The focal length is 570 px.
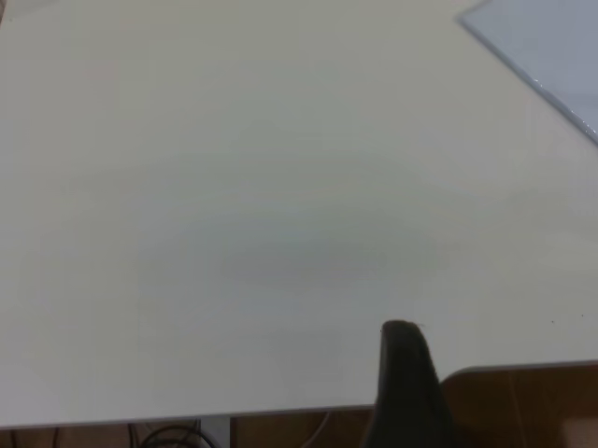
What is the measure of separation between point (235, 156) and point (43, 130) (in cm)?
19.1

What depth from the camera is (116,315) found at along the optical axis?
0.477m

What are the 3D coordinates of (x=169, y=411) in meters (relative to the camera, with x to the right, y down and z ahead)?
(-0.104, 0.138, 0.441)

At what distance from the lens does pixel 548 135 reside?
549 millimetres

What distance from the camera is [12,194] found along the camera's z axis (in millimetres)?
530

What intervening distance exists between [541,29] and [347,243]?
0.323 m

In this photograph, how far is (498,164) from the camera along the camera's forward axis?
53.6cm

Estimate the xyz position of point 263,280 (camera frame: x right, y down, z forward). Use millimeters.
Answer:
(-36, 43, 488)

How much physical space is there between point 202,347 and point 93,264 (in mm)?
123

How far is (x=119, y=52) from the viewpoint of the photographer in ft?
1.975

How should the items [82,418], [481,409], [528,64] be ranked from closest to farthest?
[82,418]
[528,64]
[481,409]

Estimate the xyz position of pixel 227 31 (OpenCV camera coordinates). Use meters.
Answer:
(-0.083, -0.213, 0.613)

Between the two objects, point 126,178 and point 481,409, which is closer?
point 126,178

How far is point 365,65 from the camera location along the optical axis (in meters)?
0.591

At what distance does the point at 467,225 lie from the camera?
1.670 ft

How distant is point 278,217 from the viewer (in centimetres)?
51.5

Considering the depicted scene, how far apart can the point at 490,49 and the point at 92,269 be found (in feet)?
1.464

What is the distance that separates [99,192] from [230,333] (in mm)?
185

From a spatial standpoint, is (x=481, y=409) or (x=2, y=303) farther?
(x=481, y=409)

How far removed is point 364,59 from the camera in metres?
0.594

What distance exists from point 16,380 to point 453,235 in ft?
1.240

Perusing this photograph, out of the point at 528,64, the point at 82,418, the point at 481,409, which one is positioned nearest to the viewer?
the point at 82,418

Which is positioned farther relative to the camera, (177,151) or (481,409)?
(481,409)
